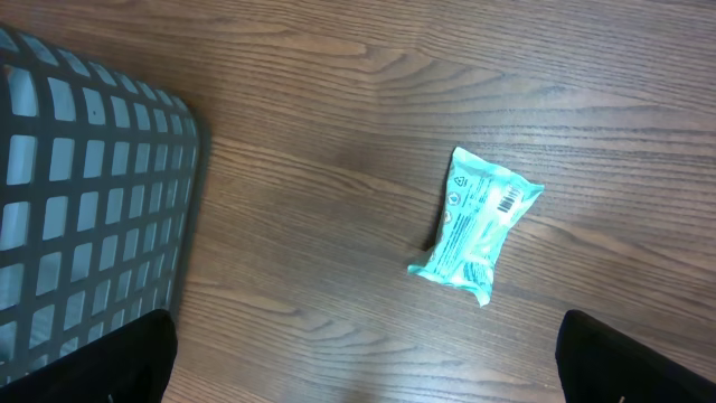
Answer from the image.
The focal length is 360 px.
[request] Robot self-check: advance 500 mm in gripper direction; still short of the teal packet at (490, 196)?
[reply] no
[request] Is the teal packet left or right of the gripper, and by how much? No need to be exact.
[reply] right 118 mm
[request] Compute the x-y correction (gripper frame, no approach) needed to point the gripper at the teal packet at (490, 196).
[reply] right 118 mm, then down 66 mm
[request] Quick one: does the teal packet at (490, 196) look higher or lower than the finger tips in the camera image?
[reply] higher
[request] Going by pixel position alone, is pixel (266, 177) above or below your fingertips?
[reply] above
